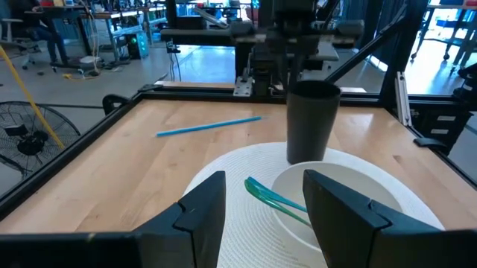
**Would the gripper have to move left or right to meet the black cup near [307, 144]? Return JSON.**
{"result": "right"}

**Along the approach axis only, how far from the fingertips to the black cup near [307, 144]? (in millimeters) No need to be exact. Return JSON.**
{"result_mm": 265}

